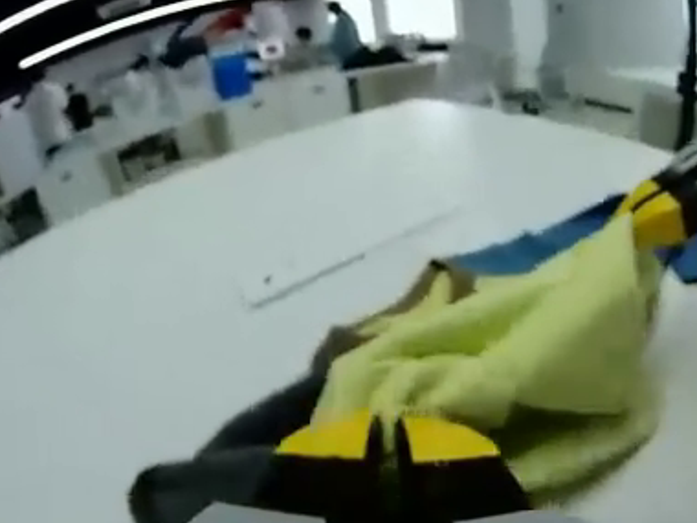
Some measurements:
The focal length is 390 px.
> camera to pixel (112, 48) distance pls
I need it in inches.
180.3 in
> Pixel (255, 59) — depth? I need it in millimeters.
4893 mm
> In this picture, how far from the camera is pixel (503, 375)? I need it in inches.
4.9 in
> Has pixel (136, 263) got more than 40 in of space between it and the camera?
no
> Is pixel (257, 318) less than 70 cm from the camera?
yes
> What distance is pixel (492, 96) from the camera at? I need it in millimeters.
2365 mm
